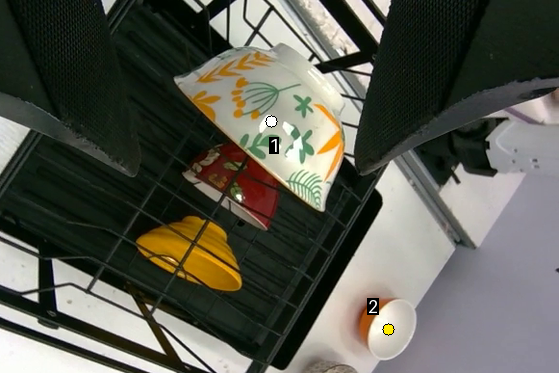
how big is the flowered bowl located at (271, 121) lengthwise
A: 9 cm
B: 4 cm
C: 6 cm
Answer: A
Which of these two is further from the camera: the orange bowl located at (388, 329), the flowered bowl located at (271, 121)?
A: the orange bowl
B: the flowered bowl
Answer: A
